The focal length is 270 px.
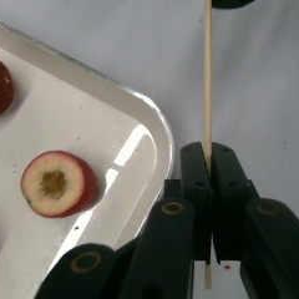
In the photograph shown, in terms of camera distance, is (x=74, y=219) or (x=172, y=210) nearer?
(x=172, y=210)

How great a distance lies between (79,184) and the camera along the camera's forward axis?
0.118 metres

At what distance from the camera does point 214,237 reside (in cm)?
8.0

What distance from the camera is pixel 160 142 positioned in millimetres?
129

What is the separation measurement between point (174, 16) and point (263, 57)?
0.053 meters

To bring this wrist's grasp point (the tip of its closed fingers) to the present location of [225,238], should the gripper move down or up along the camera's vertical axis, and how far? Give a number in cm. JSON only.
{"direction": "down", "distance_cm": 1.7}

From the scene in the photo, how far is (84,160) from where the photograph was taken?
0.137 metres

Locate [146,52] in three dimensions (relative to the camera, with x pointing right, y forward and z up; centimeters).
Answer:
(-0.1, 14.5, 5.2)

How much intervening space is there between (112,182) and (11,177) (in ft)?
0.162

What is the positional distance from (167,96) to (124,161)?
0.040m

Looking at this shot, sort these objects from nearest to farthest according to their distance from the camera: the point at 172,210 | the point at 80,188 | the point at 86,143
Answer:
the point at 172,210, the point at 80,188, the point at 86,143

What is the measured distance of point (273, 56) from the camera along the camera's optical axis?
0.452 feet

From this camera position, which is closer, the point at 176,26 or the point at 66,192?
the point at 66,192

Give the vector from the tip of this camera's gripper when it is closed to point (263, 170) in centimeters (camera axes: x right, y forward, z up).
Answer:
(3.6, 1.9, -0.3)

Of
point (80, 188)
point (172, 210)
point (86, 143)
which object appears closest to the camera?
point (172, 210)

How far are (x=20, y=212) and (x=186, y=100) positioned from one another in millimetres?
98

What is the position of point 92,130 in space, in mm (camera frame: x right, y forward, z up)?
(-28, 139, 10)

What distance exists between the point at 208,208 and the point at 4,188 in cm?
10.8

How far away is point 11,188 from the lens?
0.453 feet

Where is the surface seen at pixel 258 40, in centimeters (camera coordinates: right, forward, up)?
(5.9, 14.0, 5.9)

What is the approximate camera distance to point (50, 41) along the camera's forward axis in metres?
0.151

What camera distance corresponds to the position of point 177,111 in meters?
0.139

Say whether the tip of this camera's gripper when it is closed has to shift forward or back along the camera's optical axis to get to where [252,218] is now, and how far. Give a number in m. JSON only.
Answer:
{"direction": "back", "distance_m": 0.049}

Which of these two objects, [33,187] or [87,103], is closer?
[33,187]

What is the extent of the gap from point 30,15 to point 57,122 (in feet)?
0.210

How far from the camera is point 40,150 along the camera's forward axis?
140 mm

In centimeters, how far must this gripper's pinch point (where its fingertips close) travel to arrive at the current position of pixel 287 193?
5.2
